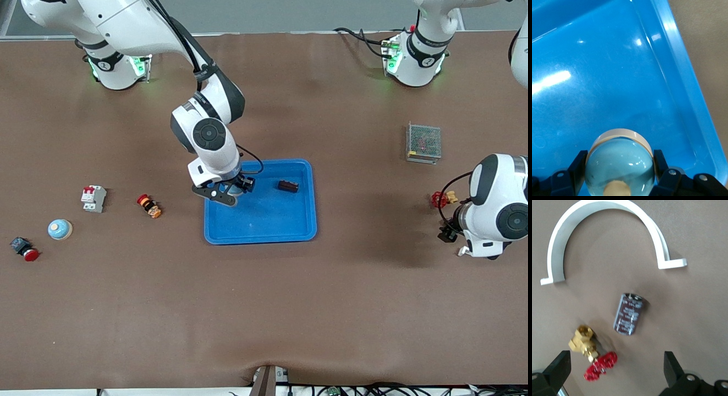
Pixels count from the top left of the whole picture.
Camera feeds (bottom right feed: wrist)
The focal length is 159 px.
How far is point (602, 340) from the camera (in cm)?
24.2
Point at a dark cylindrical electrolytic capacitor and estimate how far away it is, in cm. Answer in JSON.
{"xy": [628, 313], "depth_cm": 18.7}
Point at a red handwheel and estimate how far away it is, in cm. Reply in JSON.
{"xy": [605, 362], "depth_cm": 20.7}
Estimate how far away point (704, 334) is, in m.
0.187
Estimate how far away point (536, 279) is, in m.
0.265
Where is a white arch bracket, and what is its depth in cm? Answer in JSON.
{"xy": [560, 240], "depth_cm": 21.5}
